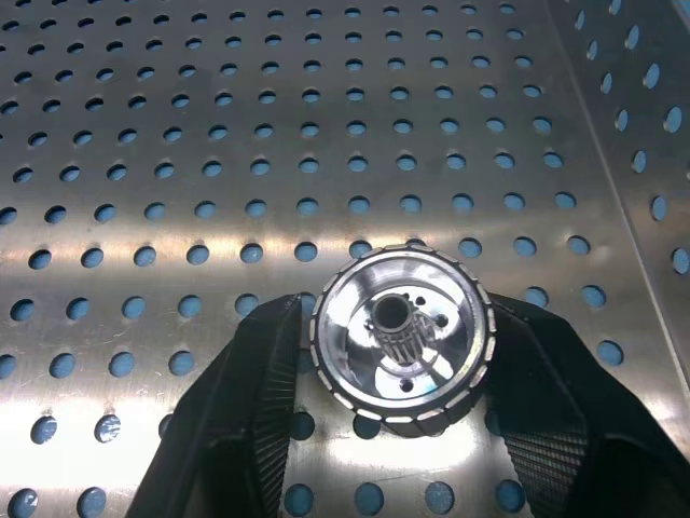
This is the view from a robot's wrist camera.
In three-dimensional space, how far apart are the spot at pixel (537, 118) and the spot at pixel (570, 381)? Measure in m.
0.112
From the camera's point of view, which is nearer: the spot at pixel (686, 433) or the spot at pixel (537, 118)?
spot at pixel (686, 433)
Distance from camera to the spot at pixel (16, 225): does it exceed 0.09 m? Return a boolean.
True
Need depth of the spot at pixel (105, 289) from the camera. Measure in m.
0.121
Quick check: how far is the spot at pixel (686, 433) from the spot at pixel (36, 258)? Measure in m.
0.184
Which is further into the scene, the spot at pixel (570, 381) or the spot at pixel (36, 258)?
spot at pixel (36, 258)
